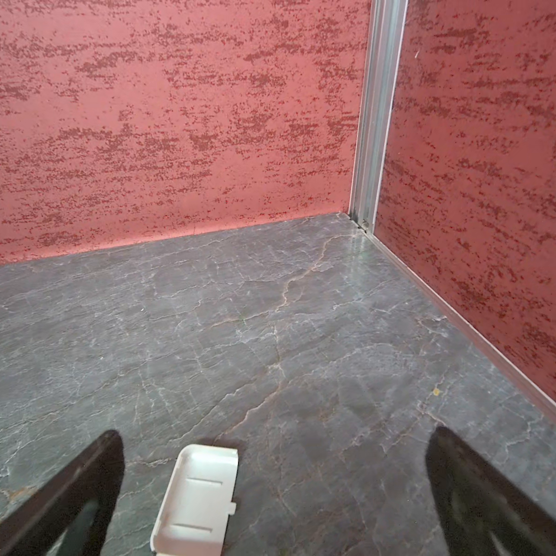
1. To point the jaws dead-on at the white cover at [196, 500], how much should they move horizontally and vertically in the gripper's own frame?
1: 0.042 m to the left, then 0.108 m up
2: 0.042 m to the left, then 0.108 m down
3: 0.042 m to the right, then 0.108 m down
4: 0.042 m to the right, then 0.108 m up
2
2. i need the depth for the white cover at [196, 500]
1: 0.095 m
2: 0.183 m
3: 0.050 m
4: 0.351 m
2
